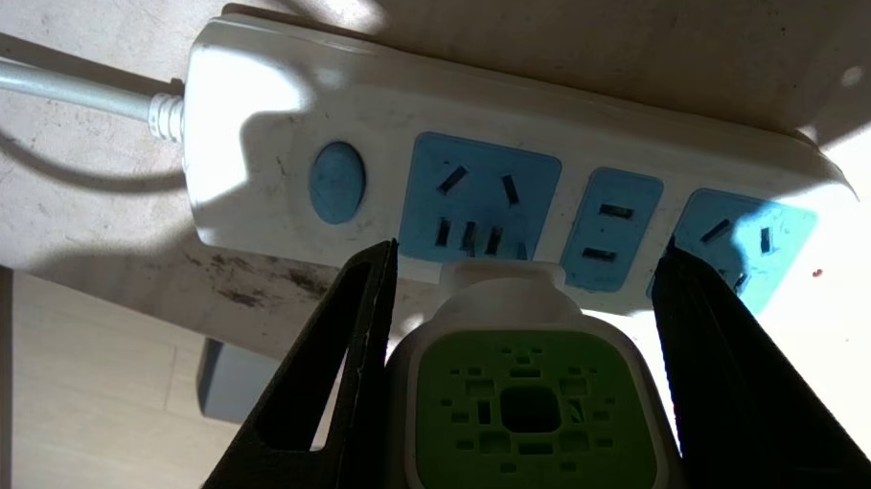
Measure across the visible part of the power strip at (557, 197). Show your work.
True size ≈ 15.4 cm
Endpoints: (184, 121), (808, 249)
Apparent size = √((808 − 184)² + (249 − 121)²) = 637 px
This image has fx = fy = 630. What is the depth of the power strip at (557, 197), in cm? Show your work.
Distance from the camera = focal length × true size / apparent size = 630 × 15.4 / 637 = 15.2 cm
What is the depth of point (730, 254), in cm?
16.0
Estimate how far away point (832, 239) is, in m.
0.157
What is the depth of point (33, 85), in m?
0.152
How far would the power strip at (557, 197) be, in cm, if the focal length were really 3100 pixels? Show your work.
Distance from the camera = focal length × true size / apparent size = 3100 × 15.4 / 637 = 74.9 cm
